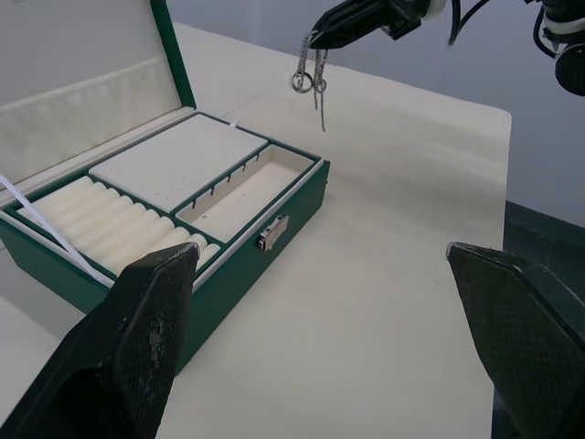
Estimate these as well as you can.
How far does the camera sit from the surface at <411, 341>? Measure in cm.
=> Roughly 27 centimetres from the viewpoint.
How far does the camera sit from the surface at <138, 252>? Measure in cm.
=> Roughly 24 centimetres from the viewpoint.
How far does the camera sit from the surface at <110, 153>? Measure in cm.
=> Roughly 32 centimetres from the viewpoint.
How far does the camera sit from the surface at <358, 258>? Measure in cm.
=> Roughly 33 centimetres from the viewpoint.
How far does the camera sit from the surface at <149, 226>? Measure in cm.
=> Roughly 26 centimetres from the viewpoint.
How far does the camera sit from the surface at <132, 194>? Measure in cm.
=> Roughly 28 centimetres from the viewpoint.
